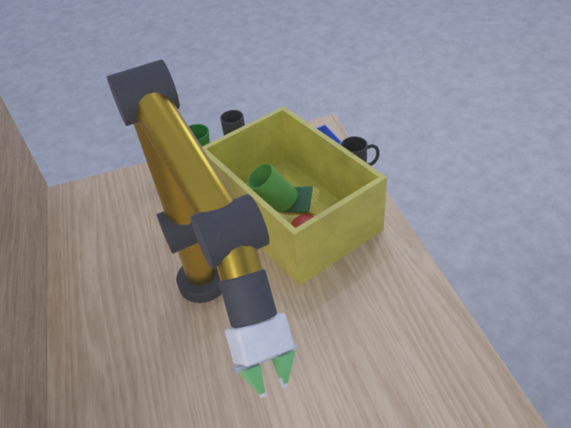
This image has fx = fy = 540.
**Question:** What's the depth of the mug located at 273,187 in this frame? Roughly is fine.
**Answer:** About 1.2 m from the camera.

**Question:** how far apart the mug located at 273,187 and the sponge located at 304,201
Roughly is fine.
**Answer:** Somewhere around 0.1 m.

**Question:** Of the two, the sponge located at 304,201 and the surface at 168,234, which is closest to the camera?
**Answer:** The surface at 168,234 is closer to the camera.

